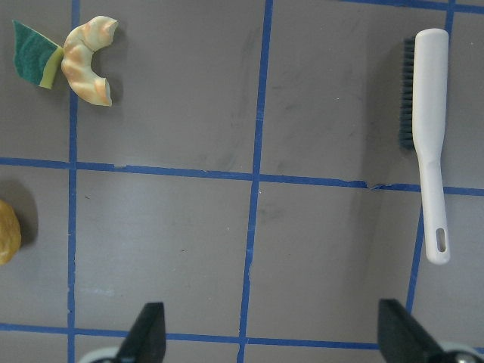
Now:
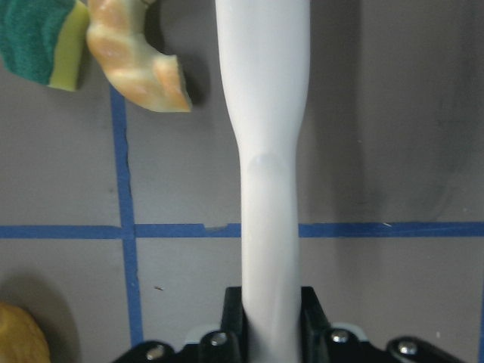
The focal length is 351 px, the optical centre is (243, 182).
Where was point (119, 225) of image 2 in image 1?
[68, 162]
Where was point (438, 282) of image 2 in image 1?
[228, 202]
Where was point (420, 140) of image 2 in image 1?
[222, 131]
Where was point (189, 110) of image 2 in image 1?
[110, 105]
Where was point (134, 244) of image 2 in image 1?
[75, 172]
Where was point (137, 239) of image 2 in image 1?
[77, 169]
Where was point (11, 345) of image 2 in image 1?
[3, 216]
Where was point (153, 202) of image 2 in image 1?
[88, 150]
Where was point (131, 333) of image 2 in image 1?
[69, 221]
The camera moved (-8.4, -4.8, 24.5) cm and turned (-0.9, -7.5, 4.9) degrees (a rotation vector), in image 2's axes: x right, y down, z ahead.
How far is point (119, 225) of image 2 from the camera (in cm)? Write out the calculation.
In image 1: (68, 162)
Lens distortion: small
Without the rotation = (68, 162) rotated by (0.9, 7.5, -4.9) degrees = (121, 170)
Disparity in y = 170 - 225 = -55 px
Pixels from centre = 170 - 182 = -12 px
Depth = (focal length × move down - pixels from centre × move ahead) / disparity = (351 × (-4.8) - (-12) × 24.5) / (-55) = (-1684.8 - (-294)) / (-55) = -1390.8 / (-55) = 25.3 cm
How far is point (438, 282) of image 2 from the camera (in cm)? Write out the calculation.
In image 1: (228, 202)
Lens distortion: small
Without the rotation = (228, 202) rotated by (0.9, 7.5, -4.9) degrees = (276, 196)
Disparity in x = 276 - 438 = -162 px
Pixels from centre = 276 - 243 = 33 px
Depth = (focal length × move right - pixels from centre × move ahead) / disparity = (351 × (-8.4) - 33 × 24.5) / (-162) = (-2948.4 - 808.5) / (-162) = -3756.9 / (-162) = 23.2 cm
